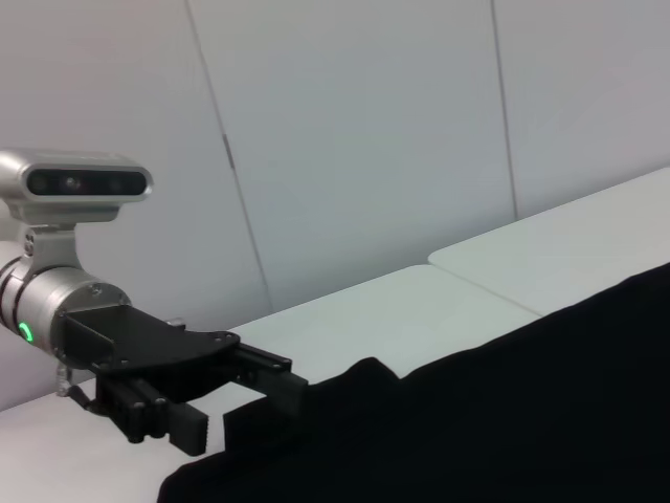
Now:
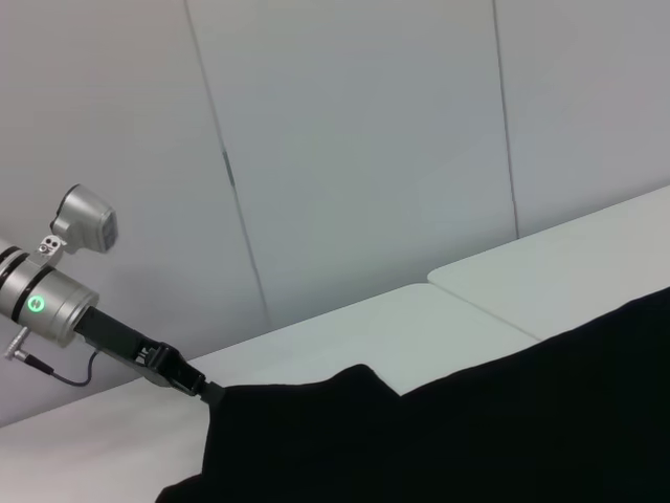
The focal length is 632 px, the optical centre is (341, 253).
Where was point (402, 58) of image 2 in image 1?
[401, 39]
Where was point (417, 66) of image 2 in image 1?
[416, 48]
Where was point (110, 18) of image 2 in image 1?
[109, 0]
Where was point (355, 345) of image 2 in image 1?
[357, 324]
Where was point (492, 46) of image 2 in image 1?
[490, 28]
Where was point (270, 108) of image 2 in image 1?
[270, 90]
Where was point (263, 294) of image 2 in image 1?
[264, 277]
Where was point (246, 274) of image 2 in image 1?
[247, 257]
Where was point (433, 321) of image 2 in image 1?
[434, 300]
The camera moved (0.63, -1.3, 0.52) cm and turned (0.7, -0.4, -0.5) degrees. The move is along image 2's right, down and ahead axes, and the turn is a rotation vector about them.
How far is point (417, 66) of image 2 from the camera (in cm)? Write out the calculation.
Same point in image 1: (416, 48)
Lens distortion: small
Corrected for the turn = (416, 48) rotated by (-0.7, 0.4, 0.5) degrees = (422, 57)
Shift in y = 57 - 66 = -9 px, too small to triangulate
Depth by eye ≈ 81.5 cm
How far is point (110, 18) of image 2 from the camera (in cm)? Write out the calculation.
Same point in image 1: (109, 0)
Lens distortion: small
Corrected for the turn = (109, 0) rotated by (-0.7, 0.4, 0.5) degrees = (117, 8)
Shift in y = 8 - 18 = -10 px
Pixels from centre = 8 - 253 = -245 px
Depth = (focal length · move down - pixels from centre · move ahead) / shift = (632 · (-1.3) - (-245) · 0.52) / (-10) = (-821.6 - (-127.4)) / (-10) = -694.2 / (-10) = 69.4 cm
